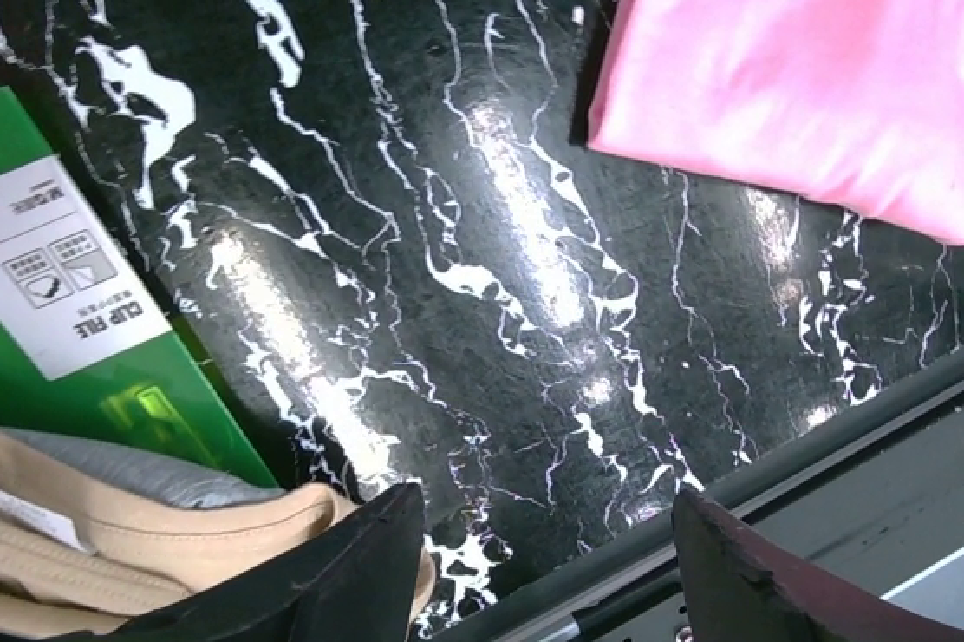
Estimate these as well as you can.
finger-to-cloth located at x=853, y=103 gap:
0.277 m
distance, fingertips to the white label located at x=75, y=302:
0.222 m
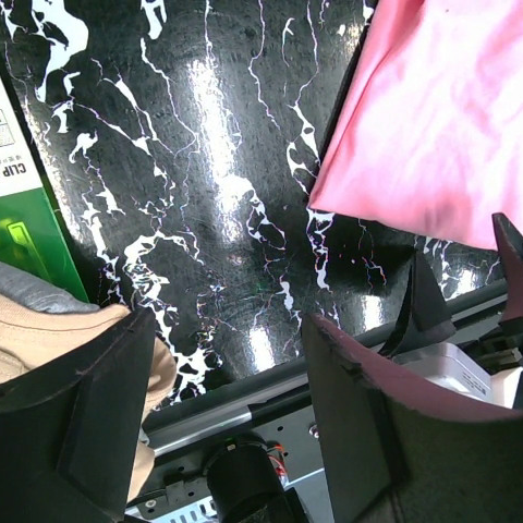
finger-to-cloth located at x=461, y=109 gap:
0.276 m
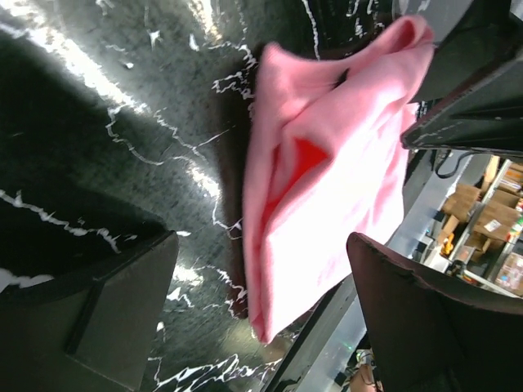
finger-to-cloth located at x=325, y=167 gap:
0.051 m
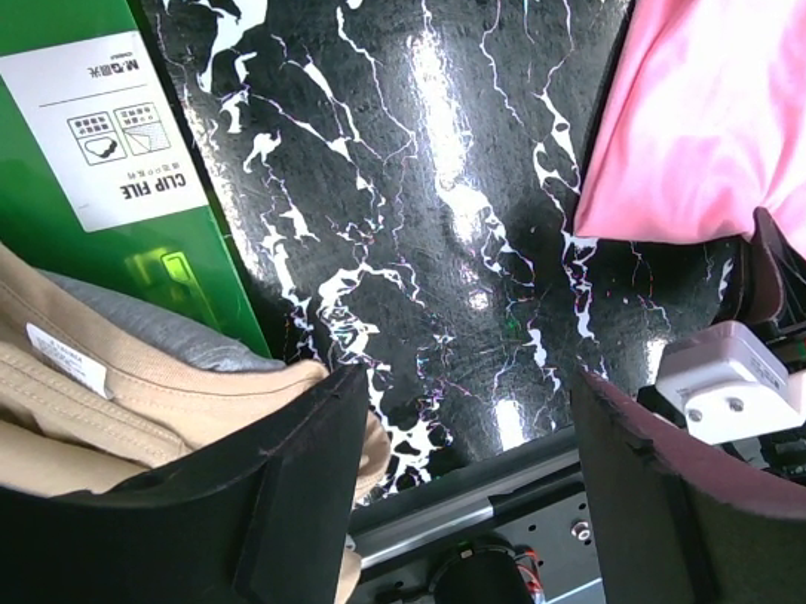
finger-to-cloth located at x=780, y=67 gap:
0.284 m
